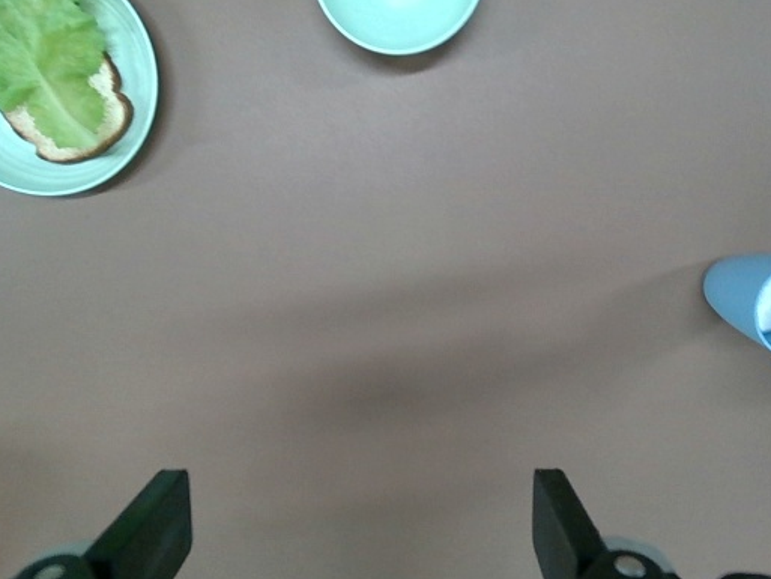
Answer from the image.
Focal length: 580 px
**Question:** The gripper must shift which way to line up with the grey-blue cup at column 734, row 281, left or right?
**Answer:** I'm going with right.

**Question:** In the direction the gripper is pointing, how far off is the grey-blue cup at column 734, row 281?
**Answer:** Close to 31.9 centimeters.

